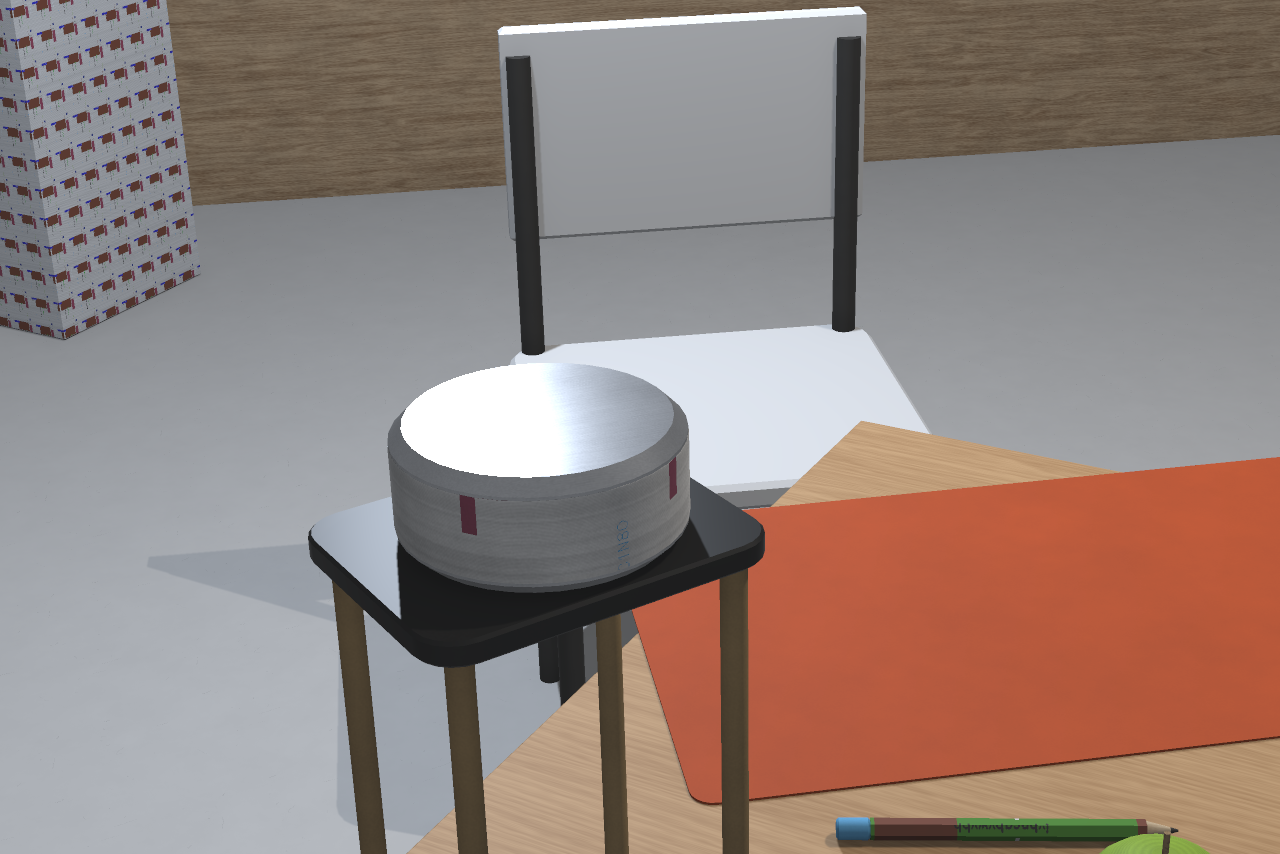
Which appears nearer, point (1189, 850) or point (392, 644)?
point (1189, 850)

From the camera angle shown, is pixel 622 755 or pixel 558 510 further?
pixel 622 755

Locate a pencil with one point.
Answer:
(994, 829)

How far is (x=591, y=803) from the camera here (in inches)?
35.04

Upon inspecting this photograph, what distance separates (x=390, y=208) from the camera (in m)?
4.322

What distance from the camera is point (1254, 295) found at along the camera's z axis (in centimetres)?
372.6

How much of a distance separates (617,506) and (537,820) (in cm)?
38.4

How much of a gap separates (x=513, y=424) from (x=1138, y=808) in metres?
0.444

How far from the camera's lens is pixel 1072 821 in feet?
2.801

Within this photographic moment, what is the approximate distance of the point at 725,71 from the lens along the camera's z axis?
2267mm

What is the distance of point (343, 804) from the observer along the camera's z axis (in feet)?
7.660

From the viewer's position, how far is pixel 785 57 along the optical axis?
2.269 m

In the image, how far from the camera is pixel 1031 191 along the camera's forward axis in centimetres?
431.3

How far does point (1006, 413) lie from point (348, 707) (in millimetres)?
2768

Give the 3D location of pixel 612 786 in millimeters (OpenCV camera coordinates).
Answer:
(-9, 122, 670)

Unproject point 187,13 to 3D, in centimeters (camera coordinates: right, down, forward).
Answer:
(-95.8, -87.6, 419.9)

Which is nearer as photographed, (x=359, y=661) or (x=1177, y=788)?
(x=359, y=661)

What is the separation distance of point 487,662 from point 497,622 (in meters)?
2.111
